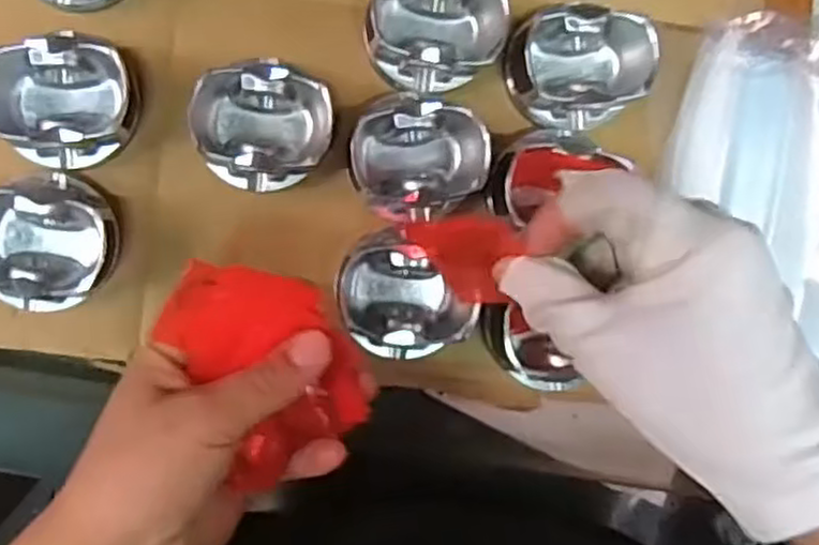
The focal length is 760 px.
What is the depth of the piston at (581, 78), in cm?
41.4
